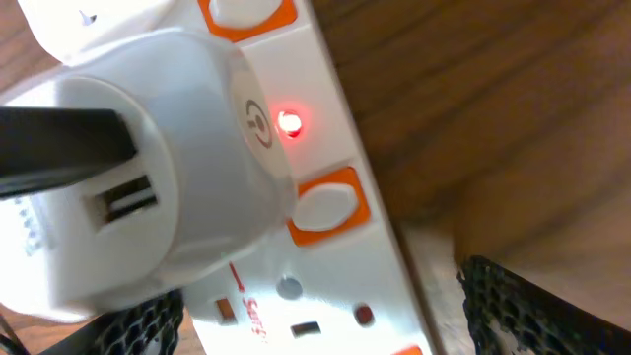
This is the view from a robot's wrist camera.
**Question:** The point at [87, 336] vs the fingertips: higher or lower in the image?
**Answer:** Lower.

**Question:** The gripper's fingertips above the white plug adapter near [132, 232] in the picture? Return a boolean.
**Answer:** False.

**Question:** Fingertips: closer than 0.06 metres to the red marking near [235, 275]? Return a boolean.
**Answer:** True

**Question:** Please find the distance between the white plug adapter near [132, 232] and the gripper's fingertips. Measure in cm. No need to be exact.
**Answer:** Around 6 centimetres.

